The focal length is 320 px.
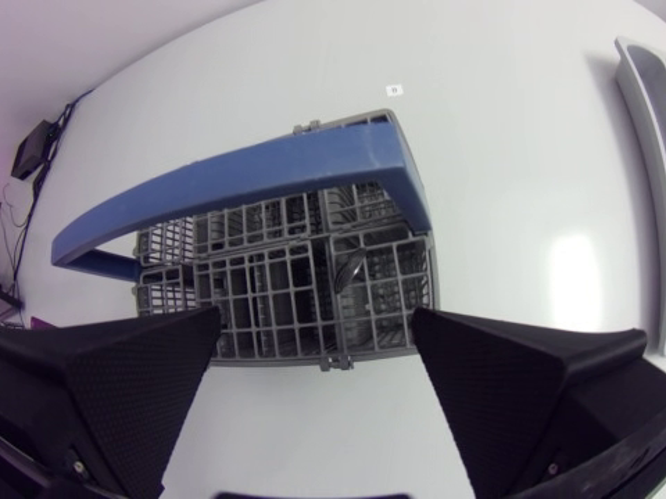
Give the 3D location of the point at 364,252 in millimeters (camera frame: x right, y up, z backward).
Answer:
(17, -2, -173)

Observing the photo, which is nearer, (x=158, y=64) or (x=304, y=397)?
(x=304, y=397)

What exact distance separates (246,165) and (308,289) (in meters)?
0.101

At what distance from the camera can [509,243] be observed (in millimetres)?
261

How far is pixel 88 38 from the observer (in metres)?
0.390

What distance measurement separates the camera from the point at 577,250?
238 millimetres

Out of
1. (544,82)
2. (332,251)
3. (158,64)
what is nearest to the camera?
(332,251)

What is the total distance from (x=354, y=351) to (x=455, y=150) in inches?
8.83

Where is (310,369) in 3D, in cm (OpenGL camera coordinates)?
(-2.2, -11.8, -29.5)

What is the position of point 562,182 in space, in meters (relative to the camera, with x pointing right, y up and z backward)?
(0.232, 0.064, -0.251)

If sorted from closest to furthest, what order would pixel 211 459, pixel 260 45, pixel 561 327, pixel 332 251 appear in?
1. pixel 332 251
2. pixel 561 327
3. pixel 211 459
4. pixel 260 45

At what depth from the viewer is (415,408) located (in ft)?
0.858

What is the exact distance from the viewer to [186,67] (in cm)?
42.9

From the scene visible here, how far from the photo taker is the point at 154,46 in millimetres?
480

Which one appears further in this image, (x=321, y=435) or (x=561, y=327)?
(x=321, y=435)

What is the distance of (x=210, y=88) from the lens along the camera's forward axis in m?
0.399

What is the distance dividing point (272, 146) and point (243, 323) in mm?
133

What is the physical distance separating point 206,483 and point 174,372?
1.246ft

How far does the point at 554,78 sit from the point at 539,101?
0.051 m

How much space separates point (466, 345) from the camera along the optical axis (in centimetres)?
7.6

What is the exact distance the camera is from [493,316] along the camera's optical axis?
256 millimetres

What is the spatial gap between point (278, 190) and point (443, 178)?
237mm

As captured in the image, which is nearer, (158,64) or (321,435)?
(321,435)
